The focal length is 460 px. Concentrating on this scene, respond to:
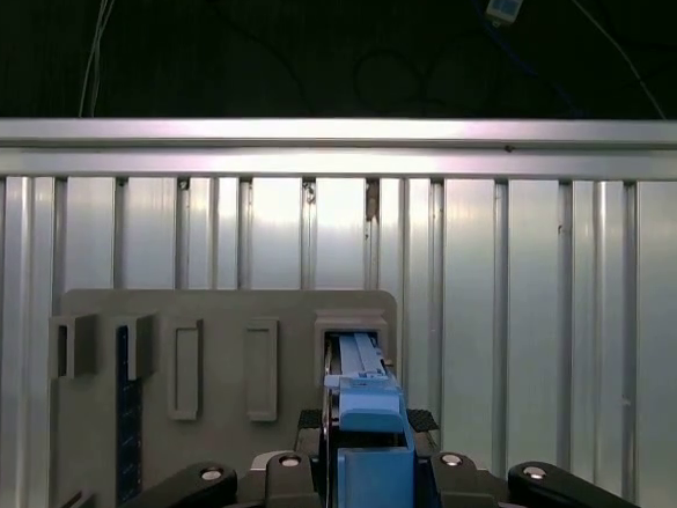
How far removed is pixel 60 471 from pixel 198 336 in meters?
0.126

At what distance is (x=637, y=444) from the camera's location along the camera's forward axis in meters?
0.284

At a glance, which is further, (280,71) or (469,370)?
(280,71)

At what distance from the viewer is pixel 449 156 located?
289mm

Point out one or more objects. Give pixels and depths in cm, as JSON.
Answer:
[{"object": "disk", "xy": [359, 356], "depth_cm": 19.1}, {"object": "grey holder", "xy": [229, 316], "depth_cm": 27.9}, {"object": "ribbed worktop", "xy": [544, 316], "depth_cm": 28.7}]

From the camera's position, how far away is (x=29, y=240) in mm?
290

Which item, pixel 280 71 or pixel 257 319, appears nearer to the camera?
pixel 257 319

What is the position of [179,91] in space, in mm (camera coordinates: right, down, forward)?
(-398, -407, 1140)

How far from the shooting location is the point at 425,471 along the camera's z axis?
0.403 ft

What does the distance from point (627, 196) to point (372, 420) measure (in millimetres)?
249

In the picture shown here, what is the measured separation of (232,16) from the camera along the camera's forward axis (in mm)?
1139

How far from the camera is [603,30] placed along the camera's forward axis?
112.5 centimetres

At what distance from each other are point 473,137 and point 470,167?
0.019 metres

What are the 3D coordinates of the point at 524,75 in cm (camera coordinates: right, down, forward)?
(45.8, -43.8, 112.4)

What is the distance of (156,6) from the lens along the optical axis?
1148 mm

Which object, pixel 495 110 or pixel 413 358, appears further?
pixel 495 110

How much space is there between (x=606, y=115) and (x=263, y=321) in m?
1.172

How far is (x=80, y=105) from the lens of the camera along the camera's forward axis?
1149mm
